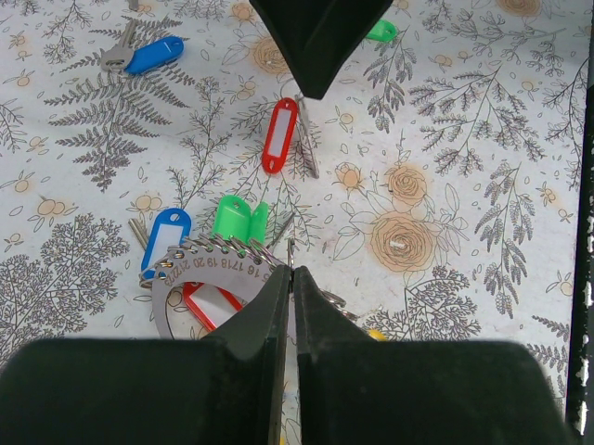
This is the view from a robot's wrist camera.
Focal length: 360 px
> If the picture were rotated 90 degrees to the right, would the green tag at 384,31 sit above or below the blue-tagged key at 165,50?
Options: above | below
below
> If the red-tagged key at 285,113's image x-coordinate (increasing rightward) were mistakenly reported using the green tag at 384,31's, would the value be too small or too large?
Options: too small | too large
too large
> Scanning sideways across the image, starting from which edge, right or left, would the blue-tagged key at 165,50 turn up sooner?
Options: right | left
left
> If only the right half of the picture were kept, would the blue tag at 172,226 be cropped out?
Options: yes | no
yes
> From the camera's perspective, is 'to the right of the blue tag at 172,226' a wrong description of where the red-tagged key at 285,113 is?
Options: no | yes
no
